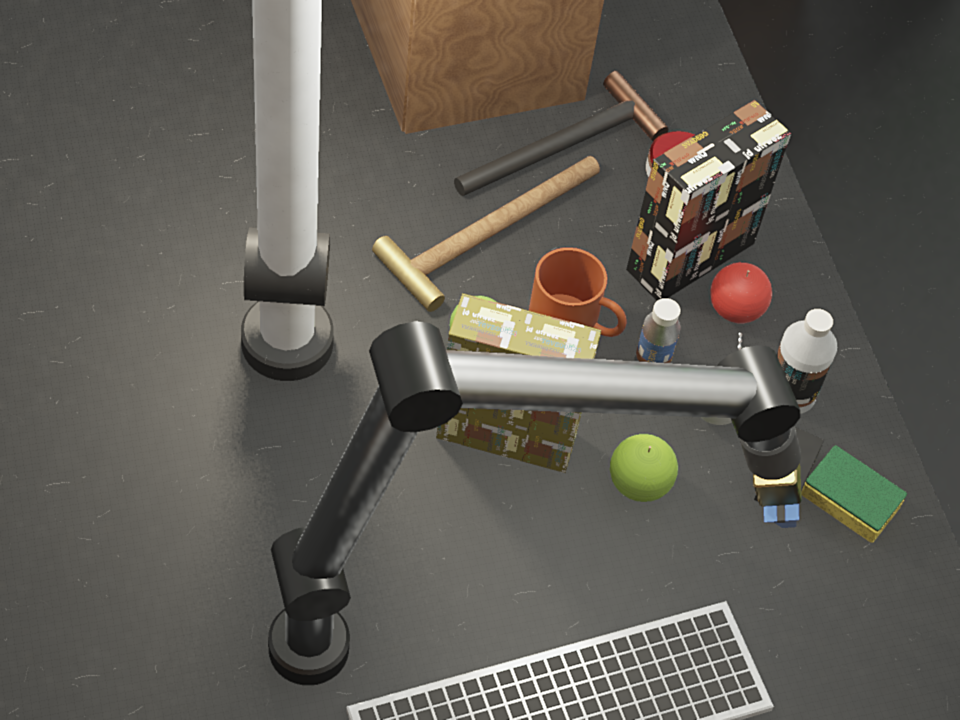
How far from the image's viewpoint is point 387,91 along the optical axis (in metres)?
2.46

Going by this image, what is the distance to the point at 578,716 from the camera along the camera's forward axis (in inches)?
77.71

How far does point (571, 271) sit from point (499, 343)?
0.29 m

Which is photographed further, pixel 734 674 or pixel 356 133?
pixel 356 133

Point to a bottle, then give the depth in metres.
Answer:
(808, 356), 2.144 metres

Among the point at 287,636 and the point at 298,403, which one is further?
the point at 298,403

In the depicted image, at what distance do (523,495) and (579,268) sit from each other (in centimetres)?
29.4

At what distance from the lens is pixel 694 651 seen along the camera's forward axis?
2028 mm

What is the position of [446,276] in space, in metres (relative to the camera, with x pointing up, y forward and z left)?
(0.102, 2.304, 0.041)

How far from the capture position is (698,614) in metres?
2.06

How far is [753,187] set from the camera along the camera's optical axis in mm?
2241

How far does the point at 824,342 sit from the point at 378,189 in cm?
60.1

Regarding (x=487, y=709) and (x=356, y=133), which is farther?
(x=356, y=133)

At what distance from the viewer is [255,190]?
7.726 ft

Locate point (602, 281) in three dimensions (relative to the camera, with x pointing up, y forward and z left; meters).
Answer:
(0.092, 2.218, -0.144)

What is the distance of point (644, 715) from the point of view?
6.498ft

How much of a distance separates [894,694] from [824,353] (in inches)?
15.29

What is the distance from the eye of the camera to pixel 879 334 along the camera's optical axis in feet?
11.38
